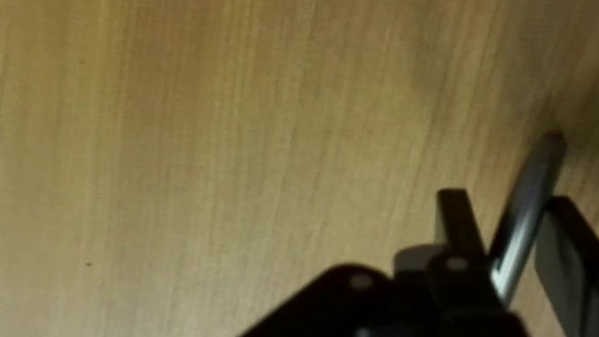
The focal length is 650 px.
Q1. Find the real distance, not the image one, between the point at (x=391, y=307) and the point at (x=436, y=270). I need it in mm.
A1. 12 mm.

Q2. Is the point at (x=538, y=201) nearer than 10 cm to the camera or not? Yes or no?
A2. No.

